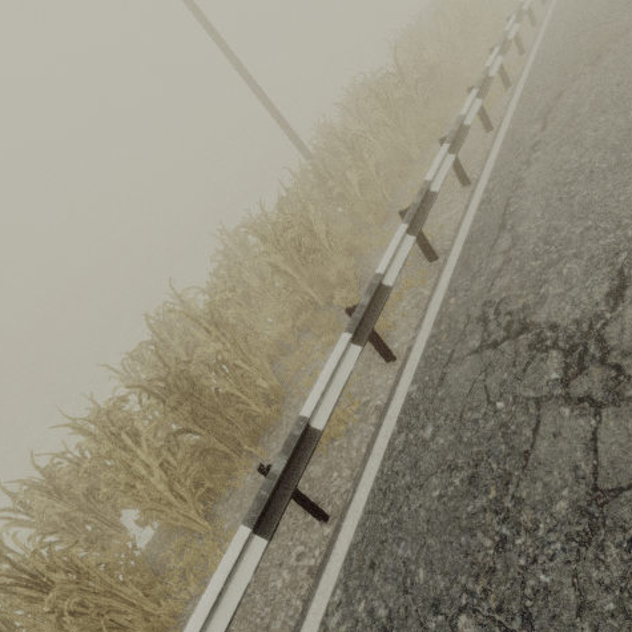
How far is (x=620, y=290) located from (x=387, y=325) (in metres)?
2.67

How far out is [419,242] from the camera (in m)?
6.11

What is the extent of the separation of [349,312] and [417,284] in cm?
172

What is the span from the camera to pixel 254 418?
619 centimetres

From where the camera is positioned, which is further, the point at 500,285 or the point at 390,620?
the point at 500,285

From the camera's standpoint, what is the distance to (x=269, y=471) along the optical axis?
3381mm

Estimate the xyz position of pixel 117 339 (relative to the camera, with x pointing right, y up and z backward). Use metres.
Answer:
(-10.19, -1.27, -21.71)

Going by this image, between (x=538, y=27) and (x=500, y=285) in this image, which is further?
(x=538, y=27)

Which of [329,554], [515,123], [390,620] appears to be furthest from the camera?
[515,123]

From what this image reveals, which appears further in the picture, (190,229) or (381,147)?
(190,229)

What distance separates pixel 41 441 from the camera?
16271 mm

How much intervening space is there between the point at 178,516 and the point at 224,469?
45.5 inches

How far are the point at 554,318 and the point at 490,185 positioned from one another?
3459 millimetres

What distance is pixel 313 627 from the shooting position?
10.1ft

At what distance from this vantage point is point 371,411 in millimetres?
4666

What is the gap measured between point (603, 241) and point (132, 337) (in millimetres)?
19198

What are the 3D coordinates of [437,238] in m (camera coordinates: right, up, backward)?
(1.88, 1.18, -6.71)

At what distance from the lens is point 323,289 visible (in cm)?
736

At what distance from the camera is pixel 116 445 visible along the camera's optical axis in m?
4.37

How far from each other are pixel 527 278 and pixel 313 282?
378 cm

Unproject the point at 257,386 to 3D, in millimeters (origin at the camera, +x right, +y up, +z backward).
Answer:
(-827, -1005, -5942)

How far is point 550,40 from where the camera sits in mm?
9878

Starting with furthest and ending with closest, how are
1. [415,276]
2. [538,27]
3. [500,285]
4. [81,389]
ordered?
[81,389] → [538,27] → [415,276] → [500,285]
